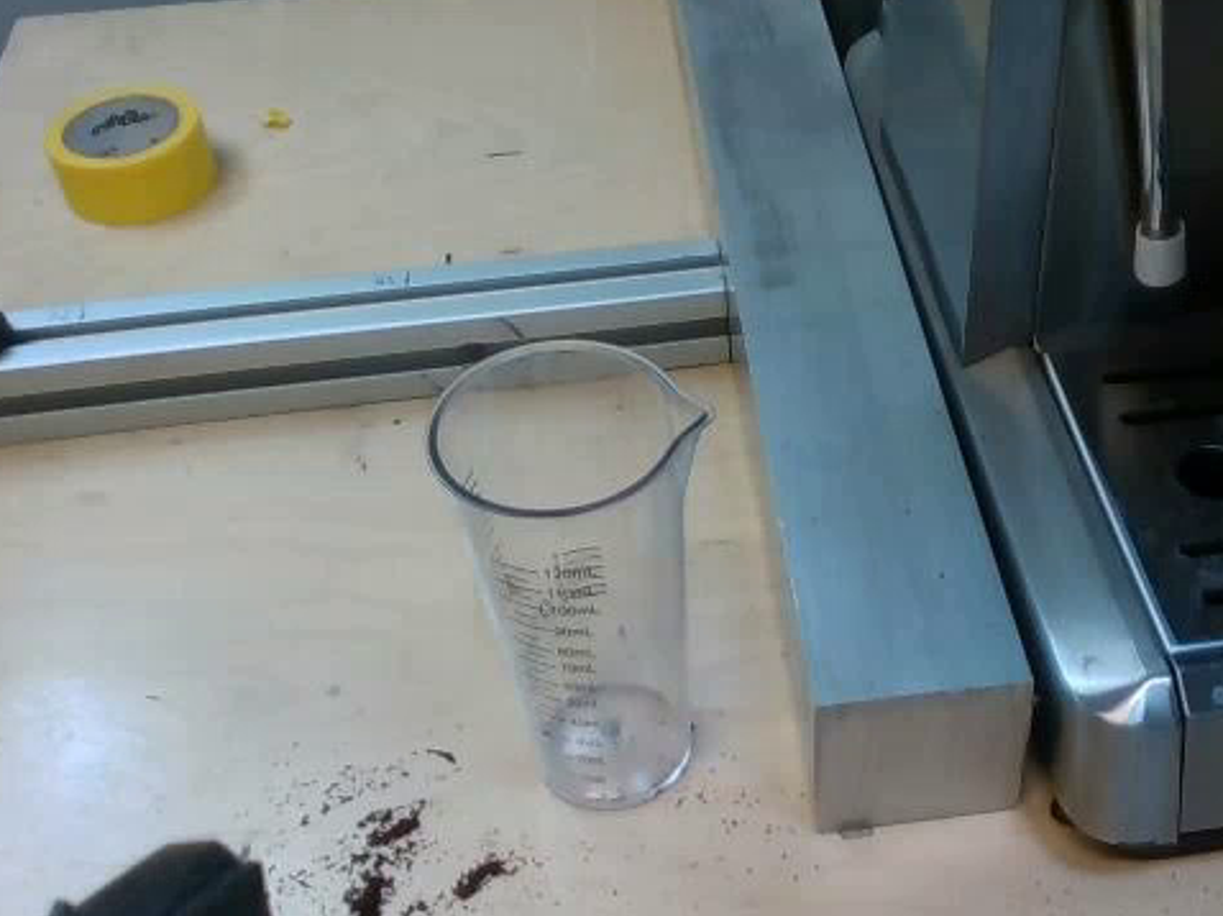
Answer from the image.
Of the left or right border of the picture, which does the thin steam wand near x=1144, y=124 sit nearer to?
[A] left
[B] right
-> B
If a caption for this image read 'the thin steam wand near x=1144, y=124 is on the right, the square aluminium bar near x=863, y=456 is on the left', would the caption contain an error?
[A] no
[B] yes
-> A
If you cut the photo vertically between the yellow tape roll near x=131, y=154 and the square aluminium bar near x=863, y=456, would the square aluminium bar near x=863, y=456 be on the left-hand piece?
[A] no
[B] yes
-> A
If the hand sits mid-frame, which side of it, right or left, has less room to spare because of the yellow tape roll near x=131, y=154?
[A] right
[B] left
-> B
Towing the thin steam wand near x=1144, y=124 and the yellow tape roll near x=131, y=154 away from the lens together, is the yellow tape roll near x=131, y=154 the trailing one?
[A] no
[B] yes
-> A
Compared with the thin steam wand near x=1144, y=124, does the yellow tape roll near x=131, y=154 need the focus ring turned more toward minimum focus?
[A] yes
[B] no
-> B
